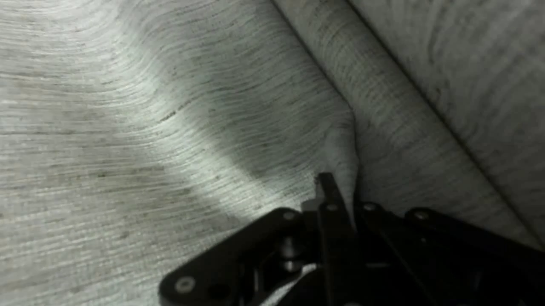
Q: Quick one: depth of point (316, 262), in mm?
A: 123 millimeters.
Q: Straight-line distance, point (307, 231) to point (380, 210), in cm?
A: Close to 3.1 centimeters.
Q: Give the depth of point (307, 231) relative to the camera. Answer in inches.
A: Approximately 4.8 inches.
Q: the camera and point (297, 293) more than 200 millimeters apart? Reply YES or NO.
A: NO
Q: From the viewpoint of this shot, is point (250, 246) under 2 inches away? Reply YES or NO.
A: NO
